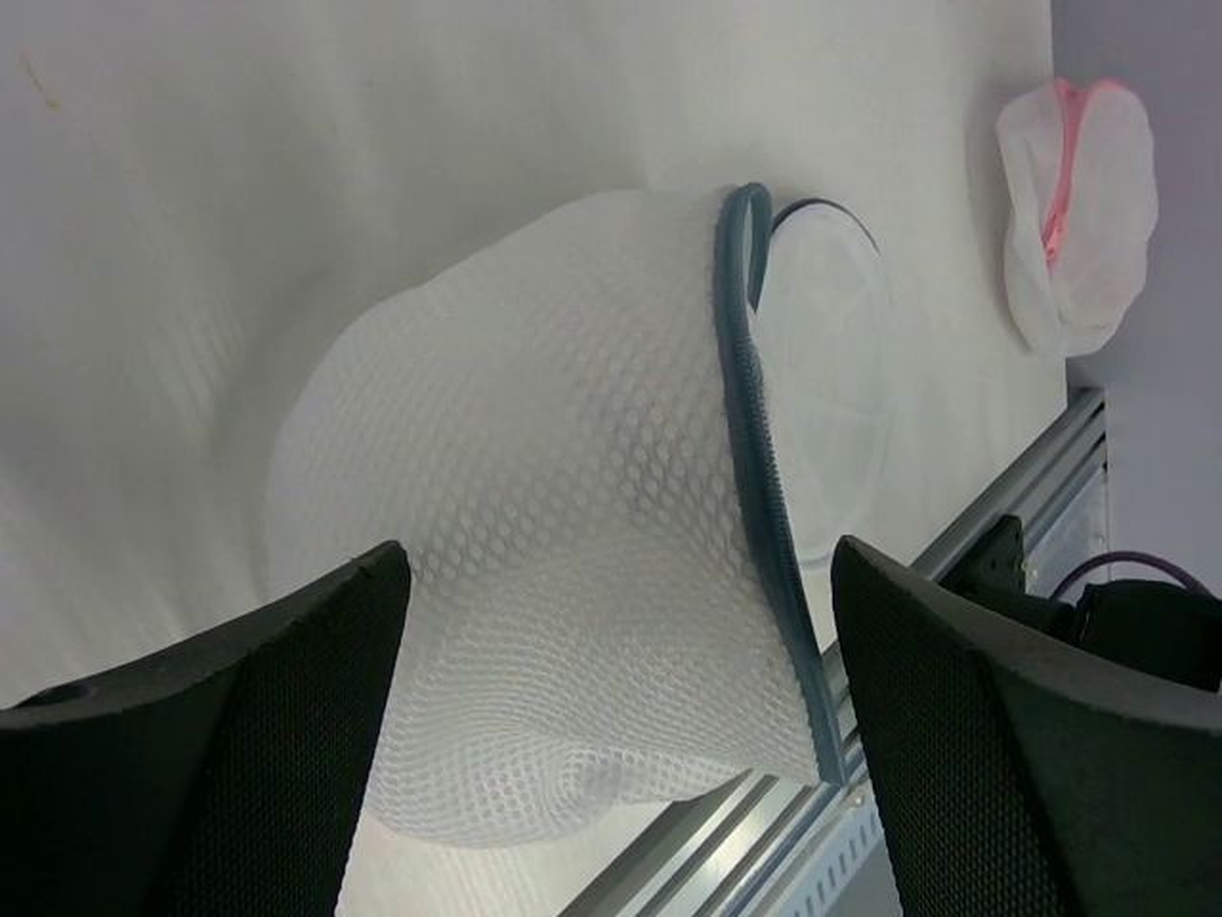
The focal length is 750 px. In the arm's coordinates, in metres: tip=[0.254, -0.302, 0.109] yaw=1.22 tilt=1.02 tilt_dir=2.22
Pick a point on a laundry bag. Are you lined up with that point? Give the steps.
Laundry bag: pixel (1075, 144)
Where the gripper would land if it went straight down: (613, 555)
Offset right in the image ≈ 0.400 m
Offset up in the image ≈ 0.182 m
Image right, in the arm's axes = (cos(yaw), sin(yaw)) = (cos(1.22), sin(1.22)) = (0.344, 0.939)
Image up, in the arm's axes = (-sin(yaw), cos(yaw)) = (-0.939, 0.344)
Move = offset right × image right + offset up × image up = 0.400 × (0.344, 0.939) + 0.182 × (-0.939, 0.344) = (-0.033, 0.438) m
Goal = tip + move = (0.254, -0.302) + (-0.033, 0.438) = (0.221, 0.136) m
Length of the move = √((-0.033)² + 0.438²) = 0.439 m
Lined up (within 0.02 m)? 0.439 ≥ 0.02, so no
